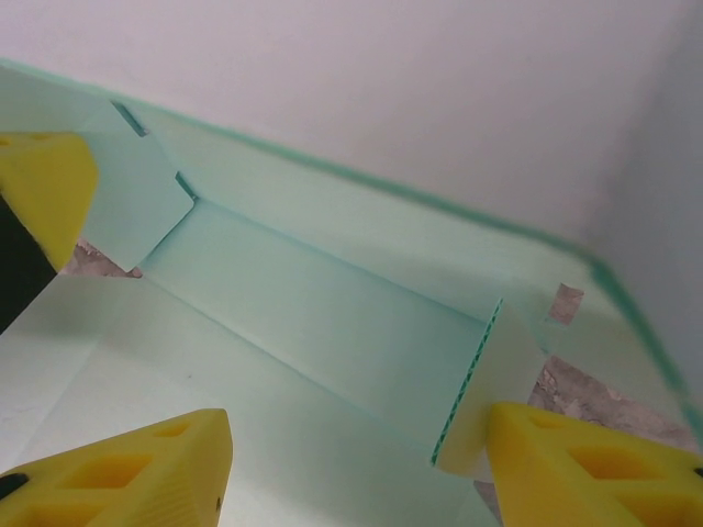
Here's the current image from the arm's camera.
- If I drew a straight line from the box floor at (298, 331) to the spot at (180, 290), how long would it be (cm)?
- about 6.2 cm
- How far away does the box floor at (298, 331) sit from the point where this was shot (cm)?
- about 17.7 cm
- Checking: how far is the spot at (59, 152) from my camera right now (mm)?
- about 122 mm
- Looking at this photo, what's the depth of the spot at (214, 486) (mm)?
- about 86 mm
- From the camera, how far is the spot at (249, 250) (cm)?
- about 18.8 cm
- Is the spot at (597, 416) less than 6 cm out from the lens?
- no
